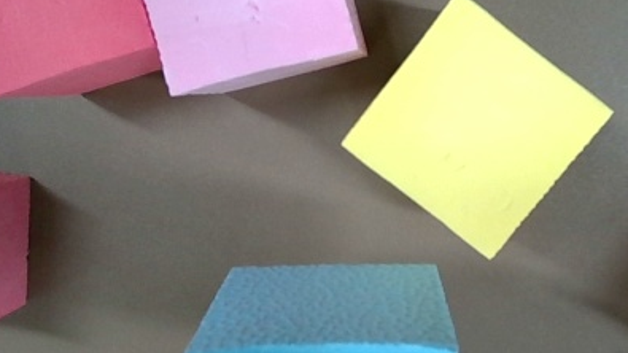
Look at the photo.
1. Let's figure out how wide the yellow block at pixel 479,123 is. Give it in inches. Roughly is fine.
2 in
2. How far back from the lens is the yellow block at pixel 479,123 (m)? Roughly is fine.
0.19 m
